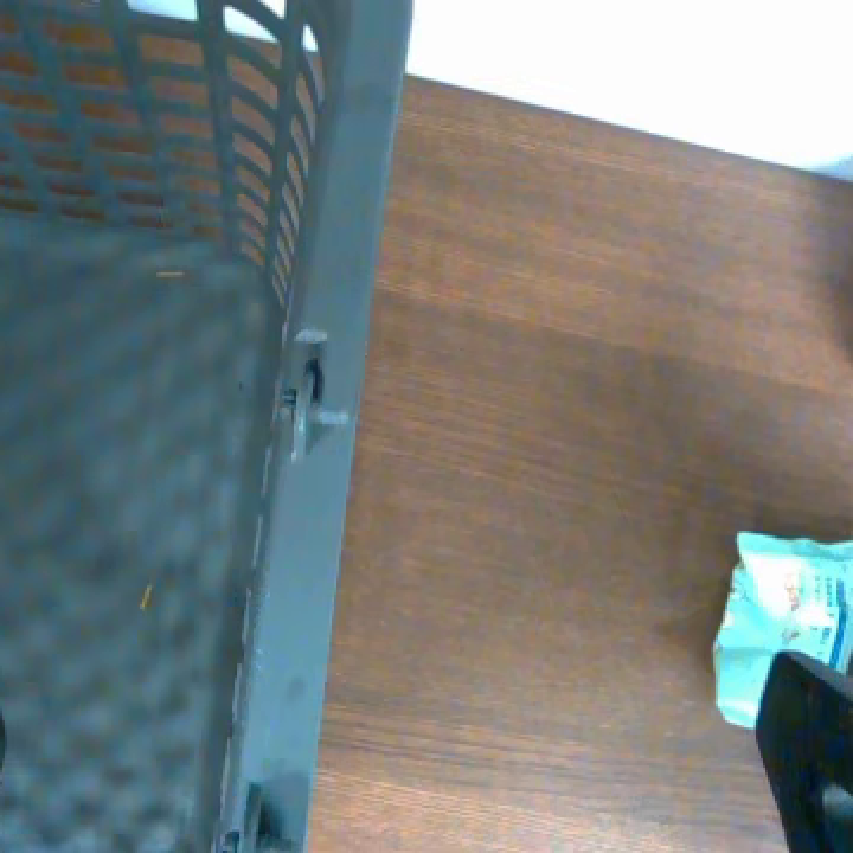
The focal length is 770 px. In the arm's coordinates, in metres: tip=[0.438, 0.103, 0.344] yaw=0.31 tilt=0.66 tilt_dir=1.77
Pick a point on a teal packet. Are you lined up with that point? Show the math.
Teal packet: pixel (797, 576)
Spot straight below the gripper: (330, 608)
Gap right in the image ≈ 0.266 m
Gap up in the image ≈ 0.020 m
Image right, in the arm's axes = (cos(yaw), sin(yaw)) = (cos(0.31), sin(0.31)) = (0.952, 0.305)
Image up, in the arm's axes = (-sin(yaw), cos(yaw)) = (-0.305, 0.952)
Move = gap right · image right + gap up · image up = 0.266 · (0.952, 0.305) + 0.020 · (-0.305, 0.952) = (0.247, 0.100) m
New position = tip + move = (0.438, 0.103) + (0.247, 0.100) = (0.685, 0.203) m
Length of the move = √(0.247² + 0.100²) = 0.266 m
Lined up (within 0.02 m)? 0.266 ≥ 0.02, so no
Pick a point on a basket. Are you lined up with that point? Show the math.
Basket: pixel (8, 212)
Spot straight below the gripper: (330, 608)
Gap right in the image ≈ -0.188 m
Gap up in the image ≈ 0.219 m
Image right, in the arm's axes = (cos(yaw), sin(yaw)) = (cos(0.31), sin(0.31)) = (0.952, 0.305)
Image up, in the arm's axes = (-sin(yaw), cos(yaw)) = (-0.305, 0.952)
Move = gap right · image right + gap up · image up = -0.188 · (0.952, 0.305) + 0.219 · (-0.305, 0.952) = (-0.246, 0.151) m
New position = tip + move = (0.438, 0.103) + (-0.246, 0.151) = (0.192, 0.254) m
Length of the move = √((-0.246)² + 0.151²) = 0.289 m
Lined up (within 0.02 m)? 0.289 ≥ 0.02, so no
